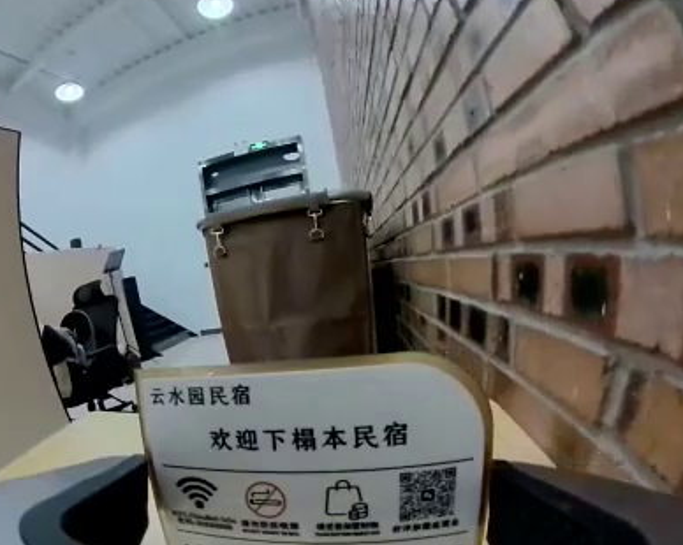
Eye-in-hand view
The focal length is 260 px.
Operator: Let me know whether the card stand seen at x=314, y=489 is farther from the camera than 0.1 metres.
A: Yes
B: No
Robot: B: No
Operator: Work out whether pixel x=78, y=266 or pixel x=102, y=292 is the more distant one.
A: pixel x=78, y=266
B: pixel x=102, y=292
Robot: A: pixel x=78, y=266
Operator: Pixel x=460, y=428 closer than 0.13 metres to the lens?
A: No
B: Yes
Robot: B: Yes
